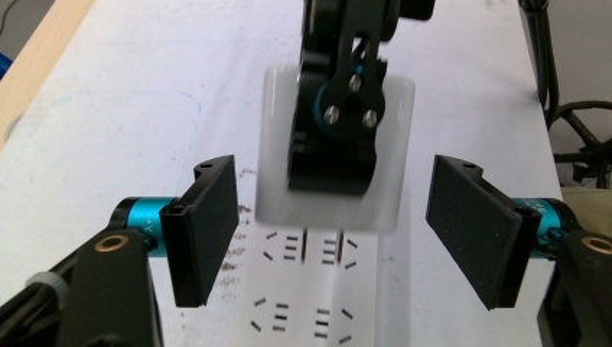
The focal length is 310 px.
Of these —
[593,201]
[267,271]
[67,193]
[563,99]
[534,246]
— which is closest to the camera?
[534,246]

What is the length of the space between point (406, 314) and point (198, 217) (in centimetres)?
17.8

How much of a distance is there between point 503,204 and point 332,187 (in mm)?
63

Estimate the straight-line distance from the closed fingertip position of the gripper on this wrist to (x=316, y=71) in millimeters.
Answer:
47

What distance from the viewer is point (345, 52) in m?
0.114

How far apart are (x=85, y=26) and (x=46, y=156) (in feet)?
0.603

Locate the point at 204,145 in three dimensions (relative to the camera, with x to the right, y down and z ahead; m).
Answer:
(-0.092, -0.026, 0.283)

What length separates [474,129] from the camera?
0.258 metres

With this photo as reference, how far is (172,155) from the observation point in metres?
0.283

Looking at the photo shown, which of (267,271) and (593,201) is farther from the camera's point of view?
(593,201)

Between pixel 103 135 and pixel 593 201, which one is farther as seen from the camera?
pixel 593 201

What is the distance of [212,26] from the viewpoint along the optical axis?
0.353 m

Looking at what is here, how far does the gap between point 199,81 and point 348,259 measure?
23.3 cm

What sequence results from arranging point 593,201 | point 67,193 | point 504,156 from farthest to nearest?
point 593,201 > point 67,193 > point 504,156

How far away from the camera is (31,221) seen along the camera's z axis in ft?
0.890

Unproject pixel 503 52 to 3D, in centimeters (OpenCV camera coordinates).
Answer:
(18.2, -11.2, 28.8)

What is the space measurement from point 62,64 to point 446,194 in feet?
1.421

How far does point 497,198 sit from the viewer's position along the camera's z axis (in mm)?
80

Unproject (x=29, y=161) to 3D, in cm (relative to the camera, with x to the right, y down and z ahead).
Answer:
(-26.8, -1.2, 30.1)

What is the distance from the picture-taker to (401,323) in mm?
204

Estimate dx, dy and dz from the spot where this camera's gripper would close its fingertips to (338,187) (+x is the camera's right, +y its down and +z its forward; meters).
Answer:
(0.003, -0.002, 0.014)

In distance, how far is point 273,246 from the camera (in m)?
0.207

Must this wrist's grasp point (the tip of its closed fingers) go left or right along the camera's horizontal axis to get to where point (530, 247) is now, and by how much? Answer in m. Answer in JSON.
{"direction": "right", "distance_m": 0.044}

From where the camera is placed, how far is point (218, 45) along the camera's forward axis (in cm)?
33.8

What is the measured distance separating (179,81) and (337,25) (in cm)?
25.3

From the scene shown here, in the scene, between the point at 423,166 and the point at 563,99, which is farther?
the point at 563,99

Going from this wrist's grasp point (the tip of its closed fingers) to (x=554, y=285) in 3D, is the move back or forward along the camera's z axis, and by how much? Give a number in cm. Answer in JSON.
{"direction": "back", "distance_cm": 4.4}
